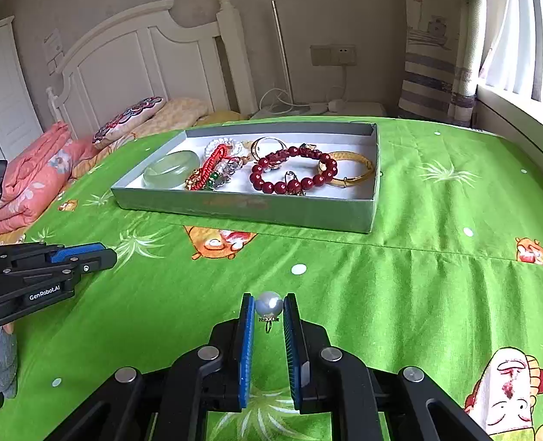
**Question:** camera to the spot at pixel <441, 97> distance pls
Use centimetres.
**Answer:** 57.1cm

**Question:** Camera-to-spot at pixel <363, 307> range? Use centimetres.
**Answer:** 14.8cm

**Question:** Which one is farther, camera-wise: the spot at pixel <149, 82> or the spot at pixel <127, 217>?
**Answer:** the spot at pixel <149, 82>

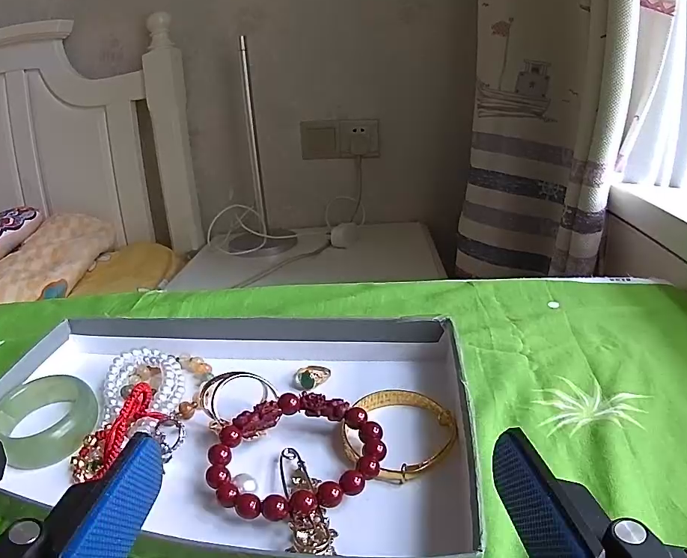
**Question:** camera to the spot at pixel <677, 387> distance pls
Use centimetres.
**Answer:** 24.2cm

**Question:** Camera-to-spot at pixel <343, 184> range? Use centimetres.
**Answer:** 105.0cm

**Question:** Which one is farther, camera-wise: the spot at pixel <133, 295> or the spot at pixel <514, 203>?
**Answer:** the spot at pixel <514, 203>

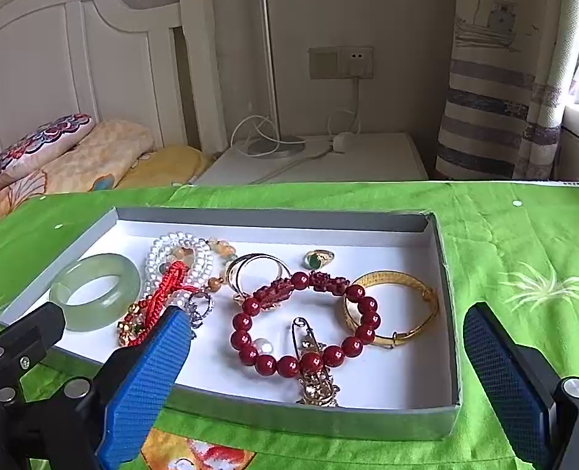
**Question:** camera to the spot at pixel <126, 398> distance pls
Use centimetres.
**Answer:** 7.5cm

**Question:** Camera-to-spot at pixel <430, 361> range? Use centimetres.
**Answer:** 19.1cm

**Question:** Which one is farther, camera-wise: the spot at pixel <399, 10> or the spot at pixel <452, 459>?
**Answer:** the spot at pixel <399, 10>

